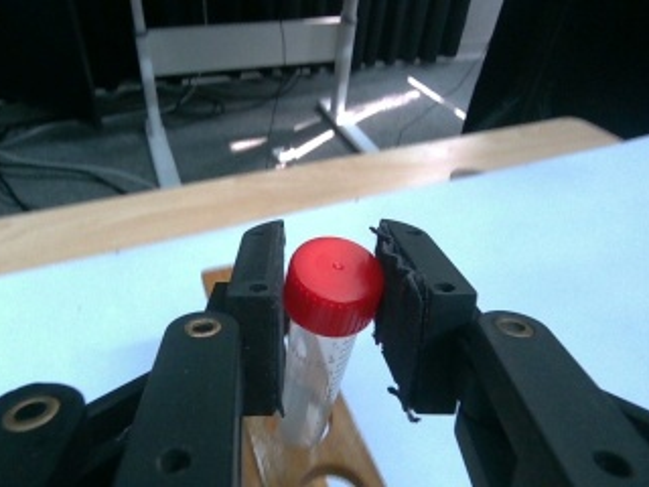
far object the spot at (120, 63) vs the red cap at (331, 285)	The spot at (120, 63)
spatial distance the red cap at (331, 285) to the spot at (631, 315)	31.2 cm
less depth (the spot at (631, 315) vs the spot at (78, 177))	The spot at (631, 315)
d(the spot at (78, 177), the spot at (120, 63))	70.6 cm
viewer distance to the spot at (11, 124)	160.7 cm
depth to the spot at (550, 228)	38.6 cm
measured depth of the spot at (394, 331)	8.9 cm
